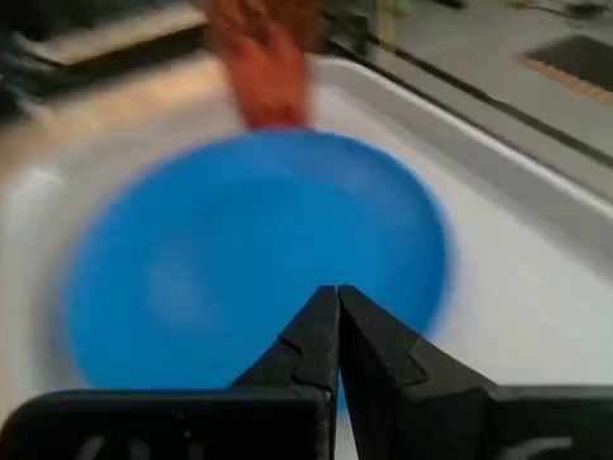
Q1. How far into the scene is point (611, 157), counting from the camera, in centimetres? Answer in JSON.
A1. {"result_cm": 160.4}

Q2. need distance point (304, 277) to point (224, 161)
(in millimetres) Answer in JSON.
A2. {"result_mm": 119}

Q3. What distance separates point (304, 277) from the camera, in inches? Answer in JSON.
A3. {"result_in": 10.6}

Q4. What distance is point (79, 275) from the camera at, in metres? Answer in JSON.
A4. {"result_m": 0.256}

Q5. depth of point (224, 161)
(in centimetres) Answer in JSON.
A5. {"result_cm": 32.4}

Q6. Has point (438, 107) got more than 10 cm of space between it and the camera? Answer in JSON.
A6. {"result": true}

